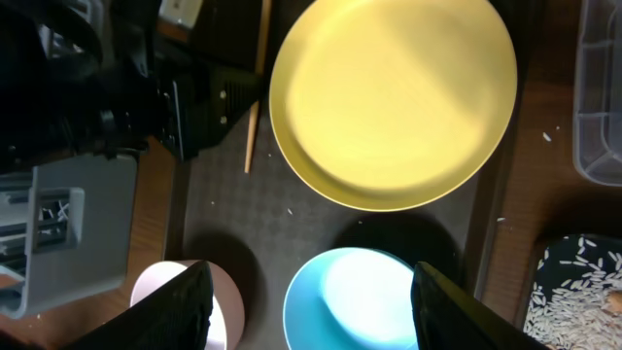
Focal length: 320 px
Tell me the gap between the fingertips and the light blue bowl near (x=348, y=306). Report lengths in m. Roughly 0.195 m.
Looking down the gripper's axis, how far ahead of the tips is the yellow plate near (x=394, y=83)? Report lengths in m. Approx. 0.188 m.
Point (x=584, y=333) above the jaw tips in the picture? No.
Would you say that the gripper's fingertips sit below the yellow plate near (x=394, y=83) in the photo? Yes.
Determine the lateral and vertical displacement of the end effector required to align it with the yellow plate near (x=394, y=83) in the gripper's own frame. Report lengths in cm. Move 6.8 cm to the right and 3.2 cm up.
